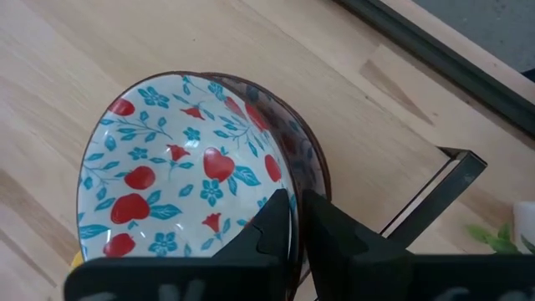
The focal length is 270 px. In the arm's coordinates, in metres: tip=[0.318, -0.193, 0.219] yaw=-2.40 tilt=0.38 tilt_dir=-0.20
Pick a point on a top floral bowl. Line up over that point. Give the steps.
Top floral bowl: pixel (269, 171)
Where the gripper would land: (311, 173)
Offset right in the picture ≈ -0.016 m
Offset up in the picture ≈ 0.008 m
Picture right, in the arm's axes = (cos(yaw), sin(yaw)) = (cos(-2.40), sin(-2.40)) = (-0.737, -0.675)
Picture up, in the arm's axes = (-sin(yaw), cos(yaw)) = (0.675, -0.737)
Move = offset right × picture right + offset up × picture up = -0.016 × (-0.737, -0.675) + 0.008 × (0.675, -0.737) = (0.017, 0.005) m
New position = tip + move = (0.318, -0.193) + (0.017, 0.005) = (0.335, -0.188) m
Length of the move = √(0.017² + 0.005²) = 0.018 m
Lined up to begin with (within 0.02 m)? 0.018 < 0.02, so yes
